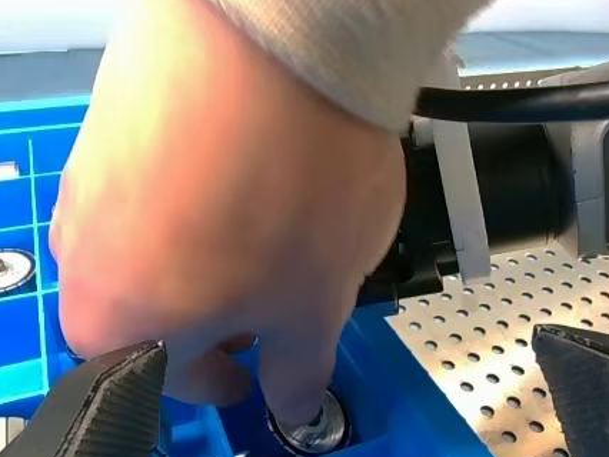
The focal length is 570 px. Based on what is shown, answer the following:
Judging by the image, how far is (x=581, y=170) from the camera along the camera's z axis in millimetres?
151

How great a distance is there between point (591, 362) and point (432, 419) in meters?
0.085

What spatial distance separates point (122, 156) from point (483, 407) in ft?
0.761

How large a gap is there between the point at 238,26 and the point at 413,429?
0.128 metres

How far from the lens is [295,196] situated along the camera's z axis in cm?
9.9

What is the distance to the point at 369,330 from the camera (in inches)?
7.53

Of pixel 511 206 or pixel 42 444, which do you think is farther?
pixel 511 206

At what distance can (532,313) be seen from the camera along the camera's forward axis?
13.19 inches

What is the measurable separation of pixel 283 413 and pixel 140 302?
63 mm

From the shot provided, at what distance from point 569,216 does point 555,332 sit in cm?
6.8

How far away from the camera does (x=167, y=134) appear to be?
3.74 inches

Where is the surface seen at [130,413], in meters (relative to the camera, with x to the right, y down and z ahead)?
(-0.027, 0.029, 0.084)

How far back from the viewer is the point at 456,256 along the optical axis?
0.514 ft

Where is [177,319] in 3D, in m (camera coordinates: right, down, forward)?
(-0.025, 0.018, 0.111)

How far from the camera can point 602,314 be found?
34.3cm

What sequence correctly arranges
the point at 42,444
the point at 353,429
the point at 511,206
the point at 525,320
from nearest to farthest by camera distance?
the point at 42,444
the point at 511,206
the point at 353,429
the point at 525,320

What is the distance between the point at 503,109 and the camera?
4.33 inches

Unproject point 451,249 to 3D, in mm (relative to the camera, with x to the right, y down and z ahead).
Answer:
(41, 6, 158)

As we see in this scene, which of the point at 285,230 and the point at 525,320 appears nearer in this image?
the point at 285,230

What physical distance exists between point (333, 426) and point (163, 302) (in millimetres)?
109

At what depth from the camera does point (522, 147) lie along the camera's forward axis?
6.15 inches

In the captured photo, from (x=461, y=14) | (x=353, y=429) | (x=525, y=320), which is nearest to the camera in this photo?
(x=461, y=14)

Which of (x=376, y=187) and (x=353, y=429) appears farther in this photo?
(x=353, y=429)
